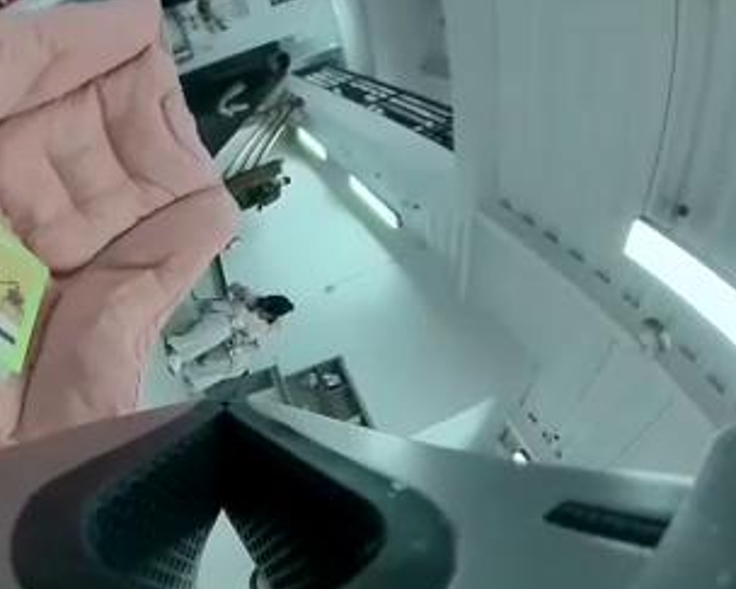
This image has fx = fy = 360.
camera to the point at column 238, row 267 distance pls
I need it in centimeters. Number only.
427.5
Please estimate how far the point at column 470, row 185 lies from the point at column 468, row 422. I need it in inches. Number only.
79.3
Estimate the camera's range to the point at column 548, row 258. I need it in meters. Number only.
2.635
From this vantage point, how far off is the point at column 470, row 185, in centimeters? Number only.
289.0
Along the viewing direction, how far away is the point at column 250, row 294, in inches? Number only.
109.7
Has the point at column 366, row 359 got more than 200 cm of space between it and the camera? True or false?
True.
